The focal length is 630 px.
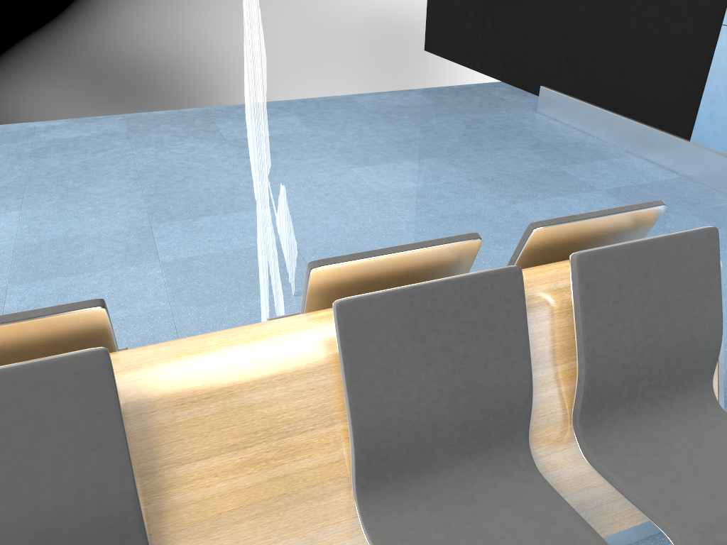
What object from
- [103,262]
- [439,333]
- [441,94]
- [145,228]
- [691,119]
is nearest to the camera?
[439,333]

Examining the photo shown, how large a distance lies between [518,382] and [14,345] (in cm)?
118

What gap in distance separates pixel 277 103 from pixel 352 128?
108 centimetres

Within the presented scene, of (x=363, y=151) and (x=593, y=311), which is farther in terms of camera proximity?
(x=363, y=151)

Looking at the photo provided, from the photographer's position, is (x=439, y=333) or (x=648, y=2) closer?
(x=439, y=333)

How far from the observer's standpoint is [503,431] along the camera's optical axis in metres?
1.62

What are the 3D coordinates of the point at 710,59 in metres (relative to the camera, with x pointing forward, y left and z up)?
(4.68, -2.58, 1.58)

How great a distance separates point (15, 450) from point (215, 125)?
185 inches

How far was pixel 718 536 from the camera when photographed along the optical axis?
1468 mm

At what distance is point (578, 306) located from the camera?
1635 millimetres

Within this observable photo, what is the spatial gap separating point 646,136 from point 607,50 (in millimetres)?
1172

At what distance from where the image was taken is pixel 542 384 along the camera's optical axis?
1.70 metres

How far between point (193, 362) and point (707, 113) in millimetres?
4282

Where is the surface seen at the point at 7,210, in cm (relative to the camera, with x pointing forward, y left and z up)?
(395, 224, 39)

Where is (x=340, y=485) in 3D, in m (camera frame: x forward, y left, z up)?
(1.53, 0.06, -0.52)

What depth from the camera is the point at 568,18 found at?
236 inches

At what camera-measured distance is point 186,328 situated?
2.86m

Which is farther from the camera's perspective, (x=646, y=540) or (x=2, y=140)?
(x=2, y=140)

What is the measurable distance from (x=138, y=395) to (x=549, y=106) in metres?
5.40

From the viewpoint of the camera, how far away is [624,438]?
1.75 metres

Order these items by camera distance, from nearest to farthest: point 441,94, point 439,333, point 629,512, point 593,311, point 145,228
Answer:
point 439,333
point 593,311
point 629,512
point 145,228
point 441,94

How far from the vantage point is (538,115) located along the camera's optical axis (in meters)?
5.99

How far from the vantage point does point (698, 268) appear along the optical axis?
176cm
